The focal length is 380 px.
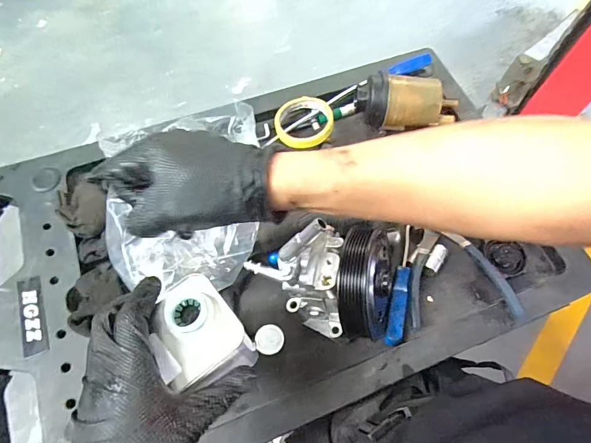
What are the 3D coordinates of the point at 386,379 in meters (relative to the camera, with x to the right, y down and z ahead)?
(0.106, 0.182, 0.430)

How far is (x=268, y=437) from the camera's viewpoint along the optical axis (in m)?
0.405

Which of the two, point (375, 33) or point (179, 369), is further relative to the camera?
point (375, 33)

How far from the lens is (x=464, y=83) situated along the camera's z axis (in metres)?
1.874

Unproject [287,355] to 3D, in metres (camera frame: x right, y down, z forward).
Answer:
(-0.009, 0.163, 0.458)

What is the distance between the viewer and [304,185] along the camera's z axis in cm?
26.0

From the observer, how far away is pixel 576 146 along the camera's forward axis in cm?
22.6

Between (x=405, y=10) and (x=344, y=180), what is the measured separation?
199.6 centimetres

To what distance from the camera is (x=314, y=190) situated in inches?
10.19

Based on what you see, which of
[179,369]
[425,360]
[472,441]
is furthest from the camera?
[425,360]

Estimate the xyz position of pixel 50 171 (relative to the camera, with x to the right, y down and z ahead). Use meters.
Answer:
(-0.348, -0.071, 0.542)

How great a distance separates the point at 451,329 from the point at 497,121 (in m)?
0.306

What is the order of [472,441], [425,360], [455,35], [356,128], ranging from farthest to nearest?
[455,35] > [356,128] > [425,360] > [472,441]

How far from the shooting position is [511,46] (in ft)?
6.703

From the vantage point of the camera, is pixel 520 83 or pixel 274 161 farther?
pixel 520 83

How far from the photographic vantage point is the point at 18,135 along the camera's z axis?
196.4cm

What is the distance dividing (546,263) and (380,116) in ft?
1.021

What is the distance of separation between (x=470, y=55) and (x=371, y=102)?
1.641 metres

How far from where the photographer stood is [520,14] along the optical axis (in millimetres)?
2006

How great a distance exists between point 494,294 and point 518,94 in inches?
52.91

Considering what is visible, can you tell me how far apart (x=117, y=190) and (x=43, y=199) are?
31.7 centimetres

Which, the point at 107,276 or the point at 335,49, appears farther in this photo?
the point at 335,49

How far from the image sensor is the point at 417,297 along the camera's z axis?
18.25 inches
